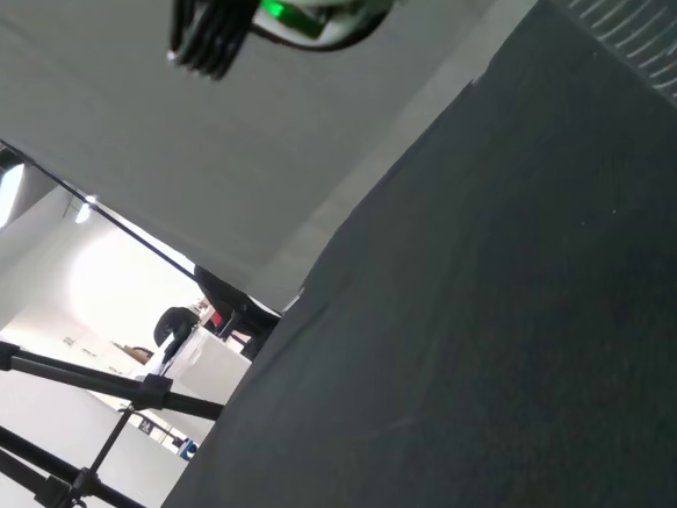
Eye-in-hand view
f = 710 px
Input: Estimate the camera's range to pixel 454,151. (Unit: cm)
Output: 57.9 centimeters from the camera.
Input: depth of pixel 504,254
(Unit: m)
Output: About 0.302 meters.
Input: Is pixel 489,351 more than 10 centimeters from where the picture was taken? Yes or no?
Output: yes
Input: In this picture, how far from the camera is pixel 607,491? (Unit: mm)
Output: The depth is 147 millimeters.
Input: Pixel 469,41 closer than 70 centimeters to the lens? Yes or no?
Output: no
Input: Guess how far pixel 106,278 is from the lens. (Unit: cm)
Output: Around 717.4 centimeters.
